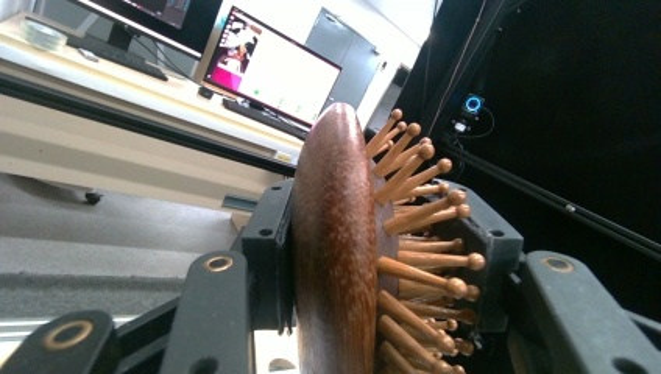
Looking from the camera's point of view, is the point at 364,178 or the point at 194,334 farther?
the point at 364,178

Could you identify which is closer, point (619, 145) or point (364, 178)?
point (364, 178)

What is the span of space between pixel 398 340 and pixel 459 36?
1.467 metres

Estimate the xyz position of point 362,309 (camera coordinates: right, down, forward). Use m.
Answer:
(0.006, 0.024, 0.067)

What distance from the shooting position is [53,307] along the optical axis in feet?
3.541

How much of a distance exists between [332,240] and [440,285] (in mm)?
29

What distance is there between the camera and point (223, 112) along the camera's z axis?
1369 mm

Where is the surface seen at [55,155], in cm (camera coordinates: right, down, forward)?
(-91.5, -10.5, 111.0)

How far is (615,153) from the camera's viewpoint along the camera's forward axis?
104.2 centimetres

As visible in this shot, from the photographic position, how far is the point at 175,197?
1387 millimetres

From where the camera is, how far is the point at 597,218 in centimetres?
101.3

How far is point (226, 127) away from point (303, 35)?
3.191m

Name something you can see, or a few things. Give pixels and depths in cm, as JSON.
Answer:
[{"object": "hairbrush", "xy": [335, 250], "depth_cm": 6.9}]

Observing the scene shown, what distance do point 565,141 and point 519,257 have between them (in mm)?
1332

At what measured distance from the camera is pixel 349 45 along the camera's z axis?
445.3 centimetres

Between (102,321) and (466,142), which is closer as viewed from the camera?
(102,321)

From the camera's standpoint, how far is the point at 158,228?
5.639ft

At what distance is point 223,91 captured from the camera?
1595 mm
